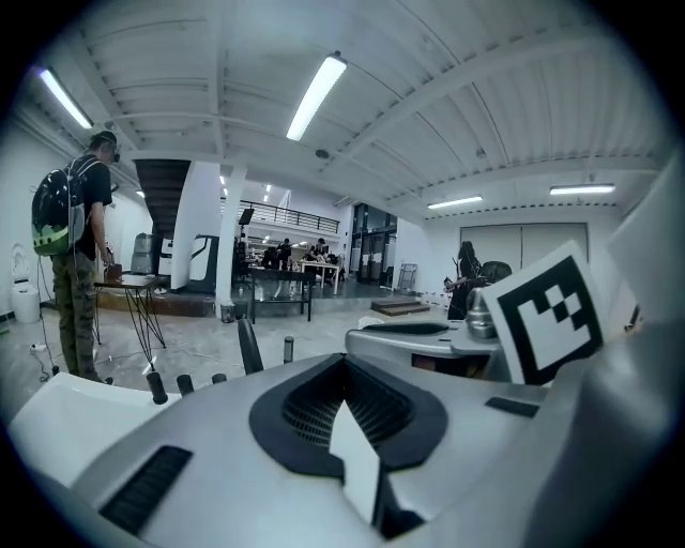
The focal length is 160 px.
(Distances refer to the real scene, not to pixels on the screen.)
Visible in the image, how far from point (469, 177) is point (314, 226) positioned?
500.3cm

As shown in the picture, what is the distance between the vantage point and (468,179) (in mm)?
2259

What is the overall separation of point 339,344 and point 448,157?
128.90 inches

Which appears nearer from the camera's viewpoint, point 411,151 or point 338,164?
point 411,151

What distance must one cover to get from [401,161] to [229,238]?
121.53 inches

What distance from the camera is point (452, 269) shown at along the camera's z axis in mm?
4260

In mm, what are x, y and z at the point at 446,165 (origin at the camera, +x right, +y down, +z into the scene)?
(1752, -1837, 2137)

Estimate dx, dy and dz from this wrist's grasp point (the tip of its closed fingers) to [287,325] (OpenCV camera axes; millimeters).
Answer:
(-892, 774, 2345)

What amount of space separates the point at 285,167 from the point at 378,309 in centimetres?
366.1

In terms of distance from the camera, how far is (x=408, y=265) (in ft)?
17.32

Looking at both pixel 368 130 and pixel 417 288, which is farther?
pixel 417 288

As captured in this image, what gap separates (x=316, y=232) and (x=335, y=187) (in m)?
2.94

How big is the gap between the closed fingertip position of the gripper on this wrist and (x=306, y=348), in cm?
201.5

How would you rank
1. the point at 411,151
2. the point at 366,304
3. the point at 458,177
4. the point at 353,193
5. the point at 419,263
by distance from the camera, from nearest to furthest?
the point at 411,151, the point at 458,177, the point at 353,193, the point at 366,304, the point at 419,263

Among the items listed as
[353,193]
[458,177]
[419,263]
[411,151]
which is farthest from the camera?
[419,263]

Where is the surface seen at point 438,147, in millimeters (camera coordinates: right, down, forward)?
(1399, -1864, 1796)

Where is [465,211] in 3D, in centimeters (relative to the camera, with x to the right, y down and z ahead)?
(341.3, -176.1, 371.3)

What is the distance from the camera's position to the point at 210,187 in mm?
2772

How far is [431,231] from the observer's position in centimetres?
474.5

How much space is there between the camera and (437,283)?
4.62 meters

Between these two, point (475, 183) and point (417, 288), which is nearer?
point (475, 183)

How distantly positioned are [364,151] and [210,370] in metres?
3.43

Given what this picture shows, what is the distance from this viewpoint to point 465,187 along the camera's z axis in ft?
8.39

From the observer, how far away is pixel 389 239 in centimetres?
551.2

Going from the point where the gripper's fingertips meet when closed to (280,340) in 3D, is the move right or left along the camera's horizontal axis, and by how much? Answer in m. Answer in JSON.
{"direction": "left", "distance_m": 0.812}

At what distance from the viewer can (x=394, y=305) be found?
13.154 feet

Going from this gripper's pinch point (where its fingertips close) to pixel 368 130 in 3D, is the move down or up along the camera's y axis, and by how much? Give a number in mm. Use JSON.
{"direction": "up", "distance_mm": 1954}
